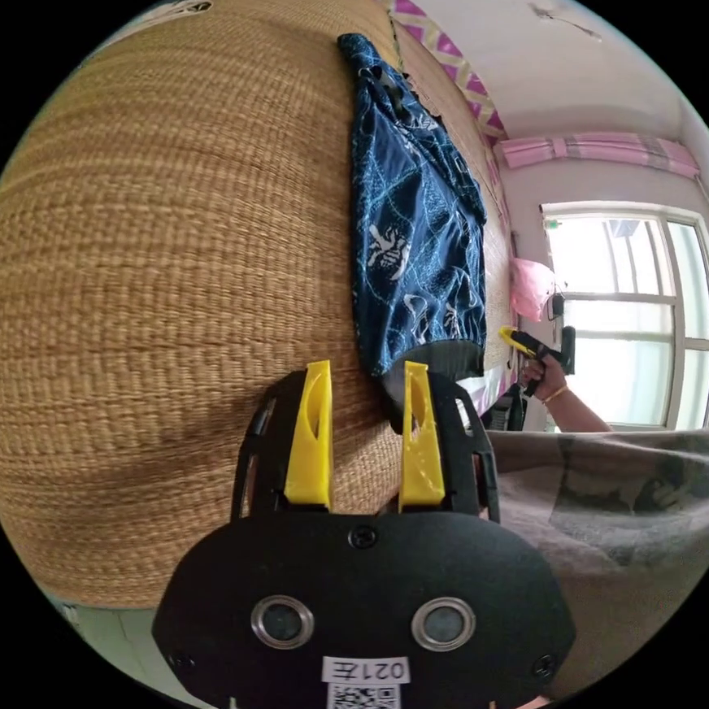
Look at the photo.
If I'm looking through this camera, how far away is pixel (x=350, y=360), in mm? Answer in JSON.
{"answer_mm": 201}

delta depth pixel (x=335, y=331) vs pixel (x=303, y=254), in mm? Answer in JSON.
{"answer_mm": 26}

Checking: how far is pixel (x=169, y=410) from my camera right now, in mm? Answer in JSON.
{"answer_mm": 103}

Which one is closer to the lens, pixel (x=296, y=302) or pixel (x=403, y=195), in this image? Answer in JSON.
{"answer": "pixel (x=296, y=302)"}

What depth does the camera see pixel (x=318, y=182) at, in mm? Answer in JSON.
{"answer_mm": 165}

Can you measure pixel (x=350, y=360) to pixel (x=335, y=331), in mm? Answer in JSON.
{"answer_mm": 30}

